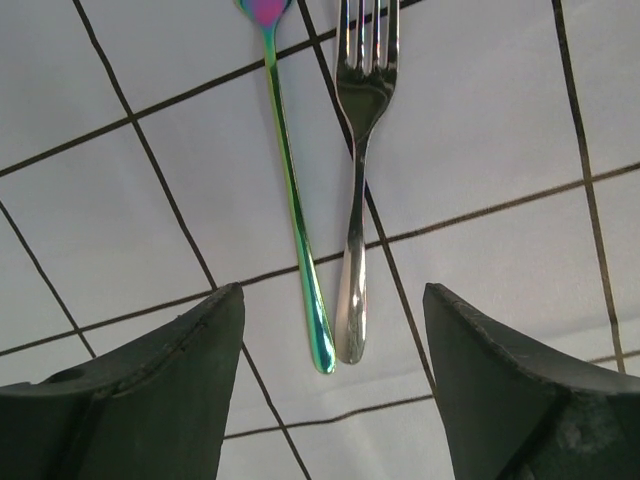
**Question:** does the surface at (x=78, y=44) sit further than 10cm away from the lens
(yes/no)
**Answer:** yes

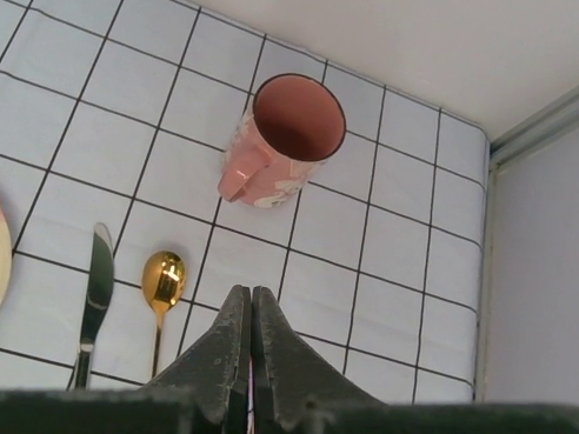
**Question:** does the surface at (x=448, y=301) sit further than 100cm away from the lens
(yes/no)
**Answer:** no

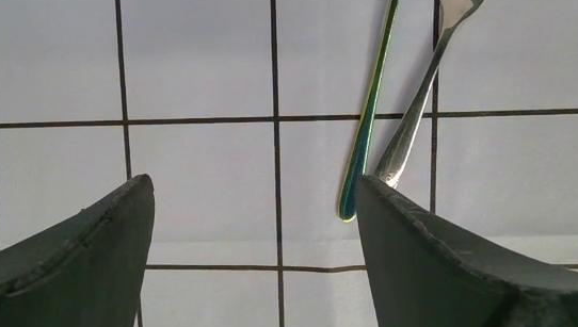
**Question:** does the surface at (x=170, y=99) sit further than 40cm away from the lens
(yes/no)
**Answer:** no

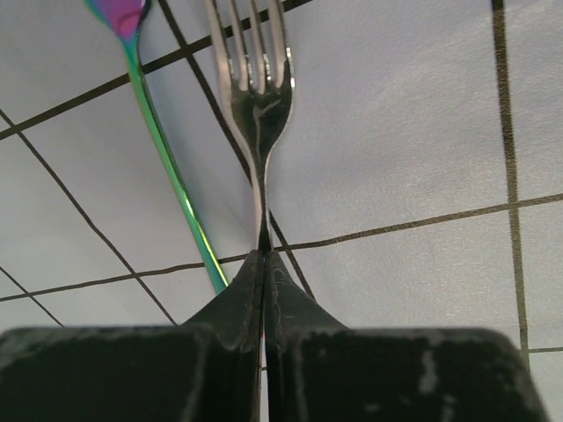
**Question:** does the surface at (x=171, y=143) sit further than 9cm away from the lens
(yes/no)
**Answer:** yes

